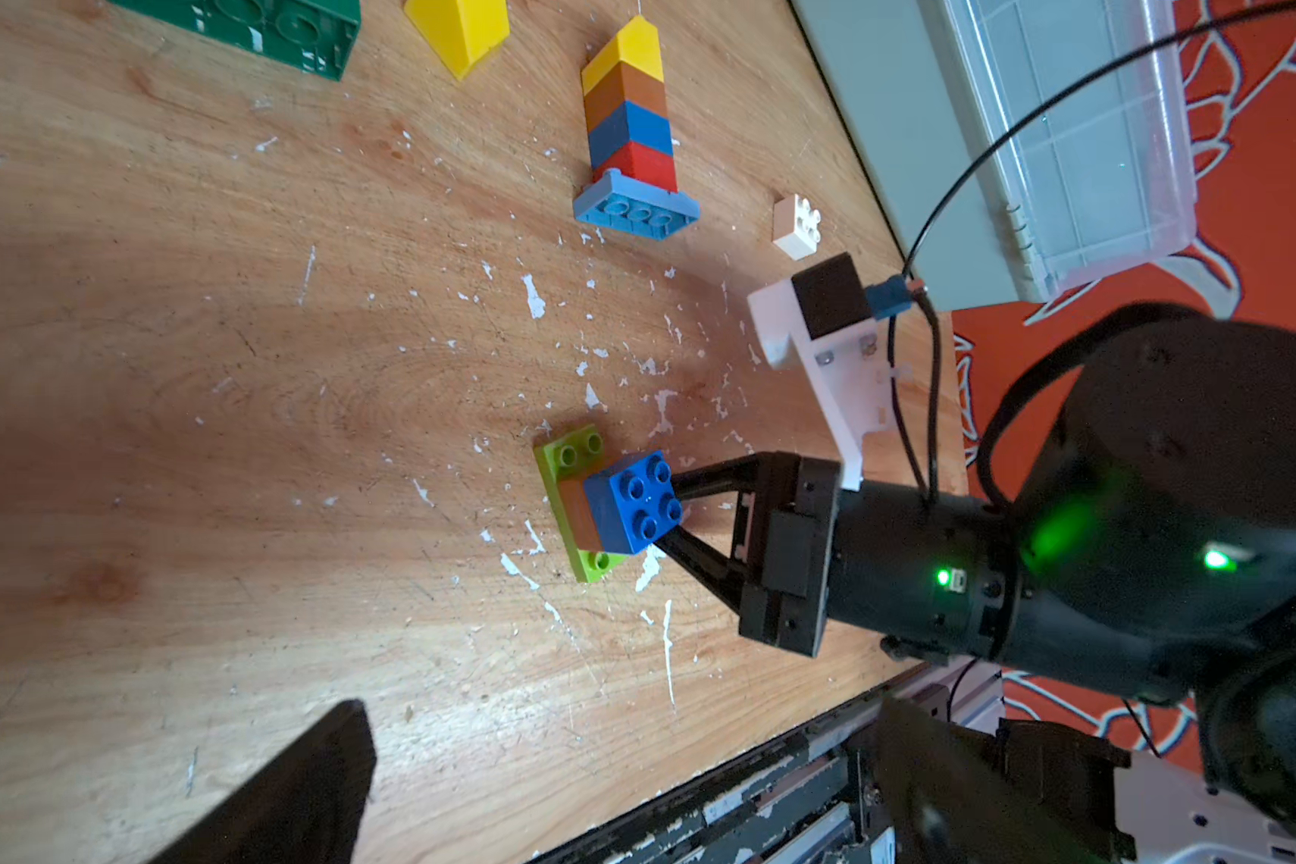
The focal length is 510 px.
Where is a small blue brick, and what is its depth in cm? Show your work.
Pixel: (628, 492)
Endpoints: (621, 461), (647, 545)
Size in pixels = √((647 - 621)² + (545 - 461)²) = 88 px
Physical size ≈ 3.6 cm
Depth = focal length · physical size / size in pixels = 510 · 3.6 / 88 = 20.9 cm
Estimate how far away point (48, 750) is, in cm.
13.1
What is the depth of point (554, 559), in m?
0.234
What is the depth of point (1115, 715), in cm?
55.8
